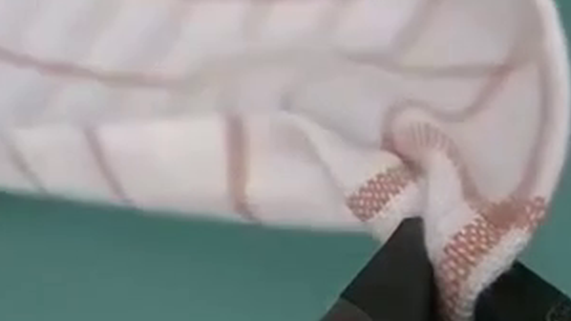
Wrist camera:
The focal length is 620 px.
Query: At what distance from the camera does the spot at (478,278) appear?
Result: ~8 cm
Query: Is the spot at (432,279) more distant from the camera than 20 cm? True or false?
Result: false
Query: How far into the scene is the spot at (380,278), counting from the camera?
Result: ~8 cm
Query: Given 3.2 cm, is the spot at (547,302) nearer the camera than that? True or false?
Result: false
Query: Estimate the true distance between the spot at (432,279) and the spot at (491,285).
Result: ~1 cm
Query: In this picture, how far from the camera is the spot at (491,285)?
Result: ~8 cm
